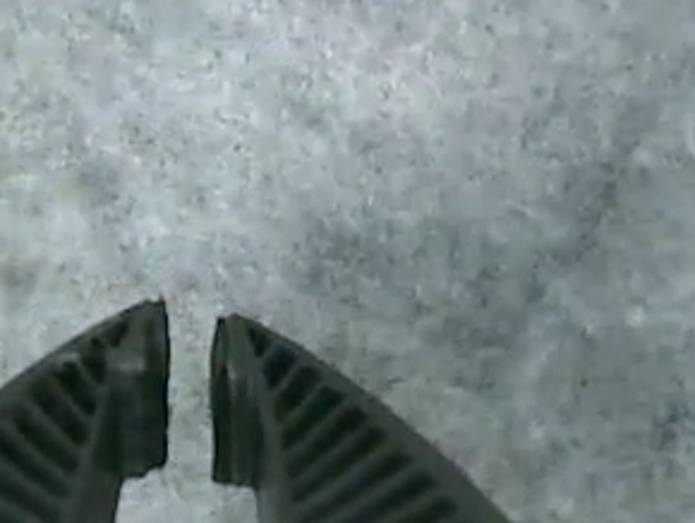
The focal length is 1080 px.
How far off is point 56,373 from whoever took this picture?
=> 11.6cm
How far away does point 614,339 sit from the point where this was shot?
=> 18.5cm
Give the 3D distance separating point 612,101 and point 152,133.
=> 7.9cm
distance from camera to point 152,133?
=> 17.6cm
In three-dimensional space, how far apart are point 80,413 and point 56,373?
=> 0.7cm
